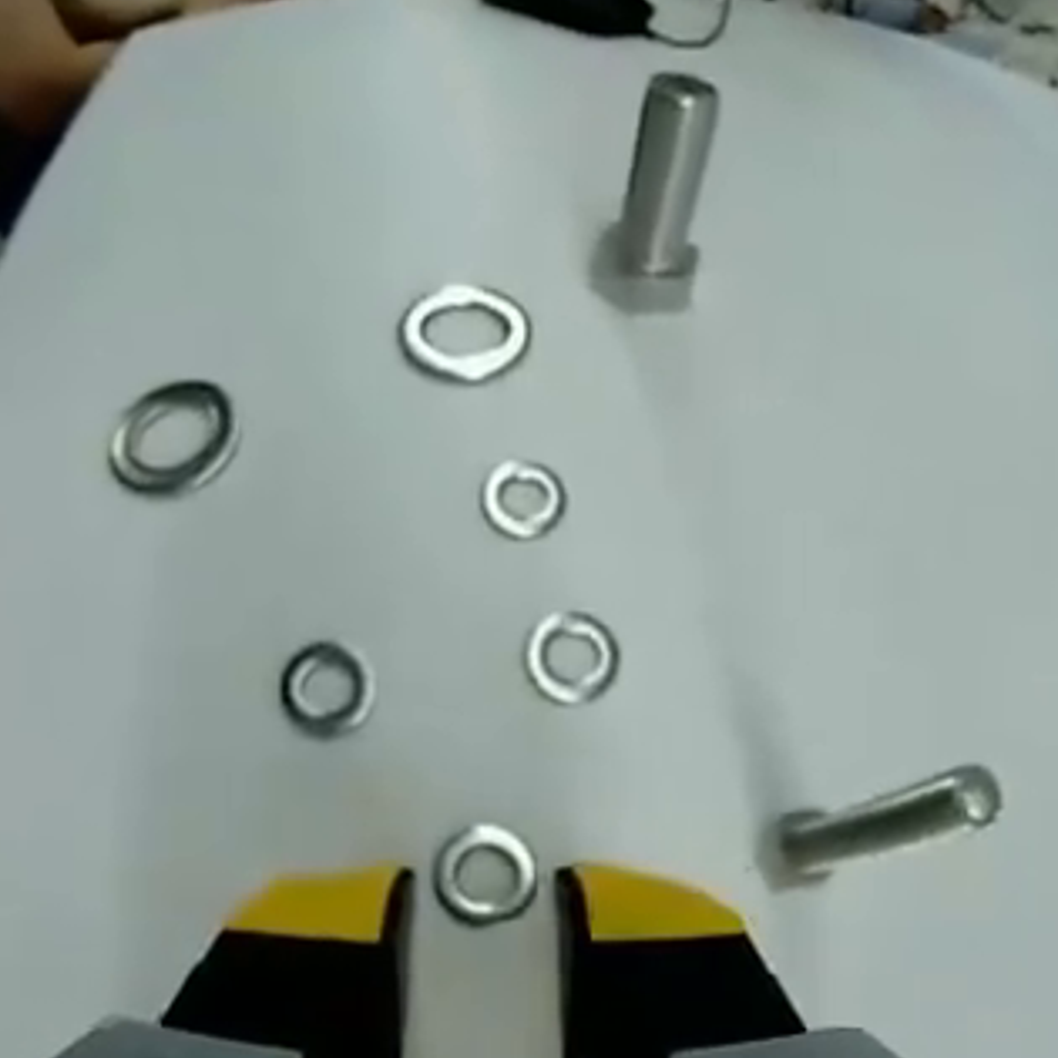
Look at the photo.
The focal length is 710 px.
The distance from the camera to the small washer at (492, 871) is 4.9 inches.
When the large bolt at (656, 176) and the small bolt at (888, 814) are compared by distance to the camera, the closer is the small bolt.
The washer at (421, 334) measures 1.4 inches across.
